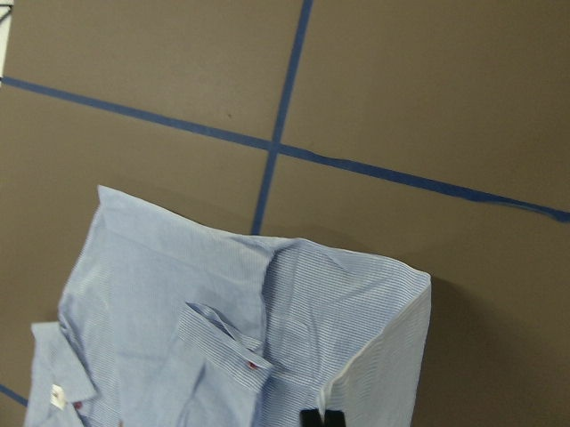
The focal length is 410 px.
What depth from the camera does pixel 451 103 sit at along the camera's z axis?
359mm

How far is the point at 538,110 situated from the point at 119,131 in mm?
426

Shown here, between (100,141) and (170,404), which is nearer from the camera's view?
(170,404)

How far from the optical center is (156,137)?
46.4 cm

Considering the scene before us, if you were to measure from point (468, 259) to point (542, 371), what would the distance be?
4.23 inches

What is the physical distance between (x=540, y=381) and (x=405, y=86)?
0.28 meters

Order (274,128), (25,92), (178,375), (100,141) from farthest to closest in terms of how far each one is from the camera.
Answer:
1. (25,92)
2. (100,141)
3. (178,375)
4. (274,128)

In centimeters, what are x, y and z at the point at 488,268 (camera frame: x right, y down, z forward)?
(17.3, 4.8, 35.2)

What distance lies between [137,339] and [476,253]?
37.2cm

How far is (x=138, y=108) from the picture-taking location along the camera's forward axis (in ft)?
1.55

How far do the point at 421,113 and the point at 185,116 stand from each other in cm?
24.6

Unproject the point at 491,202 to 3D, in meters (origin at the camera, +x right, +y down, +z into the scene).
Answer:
(0.174, -0.008, 0.350)

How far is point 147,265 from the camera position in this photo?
466 mm

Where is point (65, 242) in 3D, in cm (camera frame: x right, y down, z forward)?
(-27.4, 3.8, 51.2)

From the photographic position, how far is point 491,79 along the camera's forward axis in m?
0.35

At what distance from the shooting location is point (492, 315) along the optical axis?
1.151 ft

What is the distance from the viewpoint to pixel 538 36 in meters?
0.34

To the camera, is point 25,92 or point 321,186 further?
point 25,92

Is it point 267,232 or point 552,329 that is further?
point 267,232

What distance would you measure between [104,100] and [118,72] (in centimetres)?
3.8

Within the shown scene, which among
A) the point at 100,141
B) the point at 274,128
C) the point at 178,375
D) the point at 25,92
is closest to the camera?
the point at 274,128

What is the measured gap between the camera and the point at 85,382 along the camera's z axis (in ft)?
1.64

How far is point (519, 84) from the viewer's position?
34.1 centimetres
